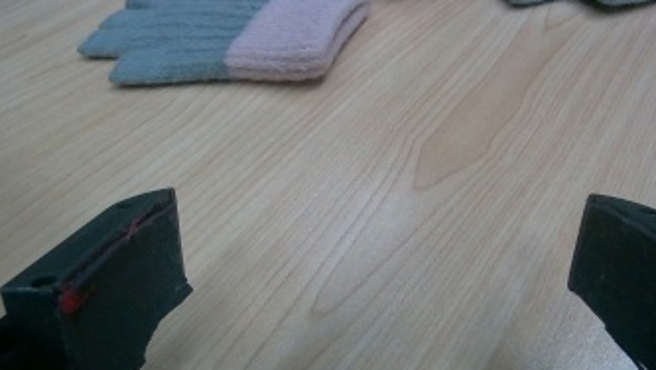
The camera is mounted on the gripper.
Give me the direct distance from pixel (249, 42) to pixel (430, 282).
[A] 85 millimetres
[B] 148 millimetres
Answer:
[B]
How distant is pixel (105, 164) from the pink cuff at (292, 34)?
[A] 12 millimetres
[B] 50 millimetres
[C] 25 millimetres
[D] 103 millimetres
Answer:
[D]
please estimate depth for the pink cuff at (292, 34)
[A] 133 millimetres
[B] 85 millimetres
[C] 206 millimetres
Answer:
[C]
How far into the scene is pixel (355, 154), counting from the camera?
[A] 78 millimetres
[B] 172 millimetres
Answer:
[B]
Camera-to-pixel (546, 12) range?
[A] 406 millimetres
[B] 227 millimetres
Answer:
[B]
In the actual world, pixel (546, 12) is how far from pixel (355, 154)?
[A] 269 millimetres
[B] 144 millimetres
Answer:
[B]
What distance is pixel (357, 60) from the camera at?
[A] 634 millimetres
[B] 128 millimetres
[C] 372 millimetres
[D] 218 millimetres
Answer:
[D]
140 millimetres: is pixel (105, 164) farther than that from the camera?
[A] No
[B] Yes
Answer:
[B]
